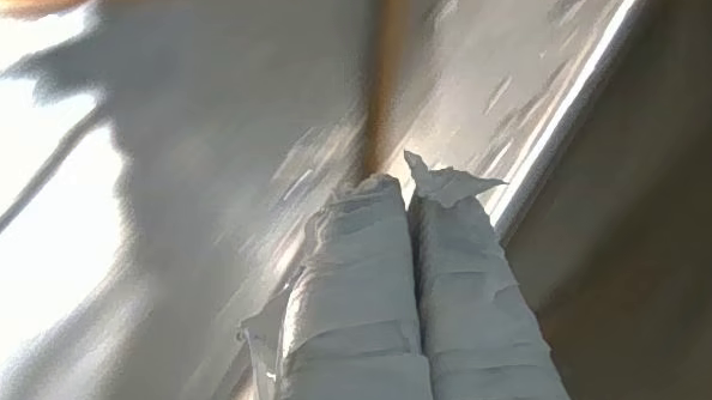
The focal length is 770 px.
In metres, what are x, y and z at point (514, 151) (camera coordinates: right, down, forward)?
(0.068, -0.021, 0.339)

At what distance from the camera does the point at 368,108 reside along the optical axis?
0.312 m

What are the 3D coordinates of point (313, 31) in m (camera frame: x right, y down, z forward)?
(-0.016, -0.063, 0.298)

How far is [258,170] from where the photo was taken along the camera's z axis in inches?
11.88

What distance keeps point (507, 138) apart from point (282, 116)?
100mm

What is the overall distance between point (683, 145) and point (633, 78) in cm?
3.7

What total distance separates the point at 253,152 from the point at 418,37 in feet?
0.264

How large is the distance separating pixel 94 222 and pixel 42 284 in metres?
0.029

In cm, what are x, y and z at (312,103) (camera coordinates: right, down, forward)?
(-1.7, -3.7, 30.4)

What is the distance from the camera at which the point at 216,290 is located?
0.996 ft

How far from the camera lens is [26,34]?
0.860 feet

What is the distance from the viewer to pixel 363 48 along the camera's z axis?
30.7 centimetres

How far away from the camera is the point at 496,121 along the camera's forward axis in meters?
0.333

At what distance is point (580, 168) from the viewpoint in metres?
0.340

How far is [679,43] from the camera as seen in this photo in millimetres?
333

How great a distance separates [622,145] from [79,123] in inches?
8.68

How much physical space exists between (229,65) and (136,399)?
13.5cm

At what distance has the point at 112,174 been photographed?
0.922 ft
